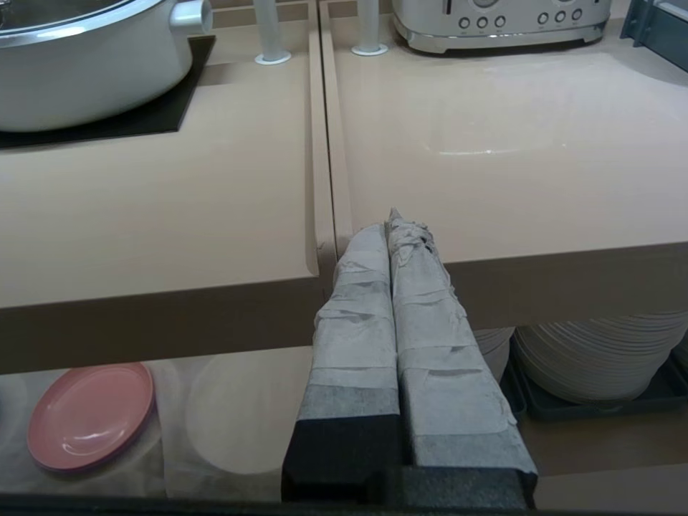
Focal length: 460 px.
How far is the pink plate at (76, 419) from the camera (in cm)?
71.4
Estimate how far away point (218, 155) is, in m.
0.48
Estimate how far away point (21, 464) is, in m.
0.67
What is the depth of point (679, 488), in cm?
71.7
